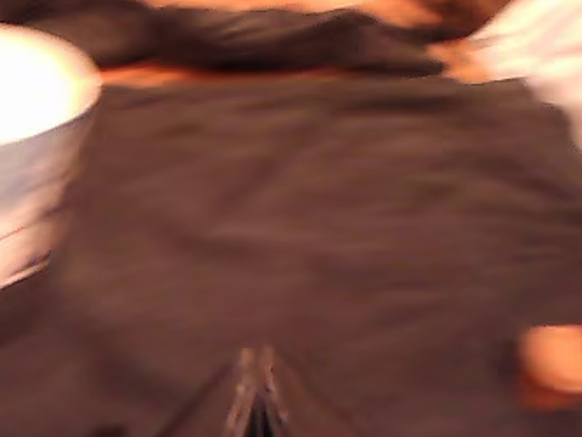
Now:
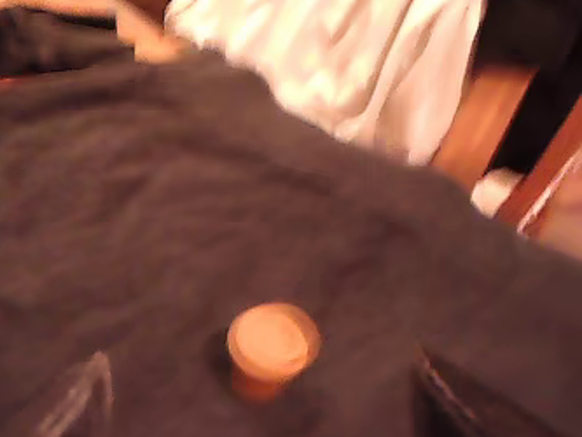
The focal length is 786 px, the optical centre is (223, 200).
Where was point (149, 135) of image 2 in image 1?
[459, 150]
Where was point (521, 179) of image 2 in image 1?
out of view
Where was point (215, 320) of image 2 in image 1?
[505, 328]
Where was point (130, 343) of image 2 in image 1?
[427, 324]
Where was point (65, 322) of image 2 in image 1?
[373, 291]
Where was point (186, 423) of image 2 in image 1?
[470, 406]
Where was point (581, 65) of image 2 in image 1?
out of view
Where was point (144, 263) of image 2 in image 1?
[445, 261]
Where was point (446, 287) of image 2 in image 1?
out of view
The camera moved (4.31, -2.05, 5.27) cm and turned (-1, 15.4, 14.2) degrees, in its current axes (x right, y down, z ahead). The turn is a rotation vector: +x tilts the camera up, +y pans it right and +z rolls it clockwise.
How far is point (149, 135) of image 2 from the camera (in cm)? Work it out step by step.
Same point in image 1: (459, 150)
Lens distortion: small
With the camera's turn undone = (459, 150) rotated by (1, -15.4, -14.2) degrees = (223, 110)
Parallax in x = 223 - 149 = 74 px
Pixels from centre = 223 - 223 = 0 px
Depth = (focal length * move right - pixels from centre * move ahead) / parallax = (786 * 4.31 - 0 * 5.27) / 74 = (3387.66 - 0) / 74 = 3387.66 / 74 = 45.8 cm
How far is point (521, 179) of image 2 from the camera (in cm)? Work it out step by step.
Same point in image 1: out of view, so can't triangulate
Estimated depth: about 67.6 cm
